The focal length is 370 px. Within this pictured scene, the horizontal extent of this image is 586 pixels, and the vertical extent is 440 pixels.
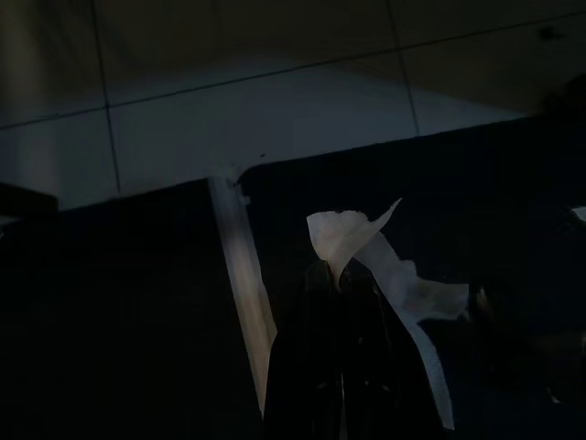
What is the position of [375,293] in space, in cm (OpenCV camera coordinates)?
(1.8, 1.7, 8.5)

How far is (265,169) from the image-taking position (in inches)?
28.30

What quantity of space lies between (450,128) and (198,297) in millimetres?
598

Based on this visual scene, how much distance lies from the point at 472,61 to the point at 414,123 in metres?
0.19

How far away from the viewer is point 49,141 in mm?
750

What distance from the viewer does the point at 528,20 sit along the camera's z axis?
30.97 inches

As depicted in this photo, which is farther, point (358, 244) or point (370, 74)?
point (370, 74)

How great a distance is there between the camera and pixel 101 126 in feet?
2.46

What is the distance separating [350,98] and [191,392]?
64.3 cm

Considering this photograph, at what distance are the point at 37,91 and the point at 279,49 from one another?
51.5 cm

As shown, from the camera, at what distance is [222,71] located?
77.0cm

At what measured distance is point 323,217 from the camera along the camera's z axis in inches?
4.65

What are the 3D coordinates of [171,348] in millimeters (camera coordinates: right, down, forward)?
(-229, 236, 673)

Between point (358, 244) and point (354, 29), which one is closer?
point (358, 244)

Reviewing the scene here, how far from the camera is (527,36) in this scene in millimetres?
784

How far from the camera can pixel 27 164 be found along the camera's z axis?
0.74 m

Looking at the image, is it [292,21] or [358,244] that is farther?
[292,21]

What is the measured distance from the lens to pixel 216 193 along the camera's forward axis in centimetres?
70.8

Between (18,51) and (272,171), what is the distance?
60.2cm

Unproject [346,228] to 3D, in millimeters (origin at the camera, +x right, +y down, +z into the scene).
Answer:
(15, 3, 111)

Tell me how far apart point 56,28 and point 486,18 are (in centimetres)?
91.4
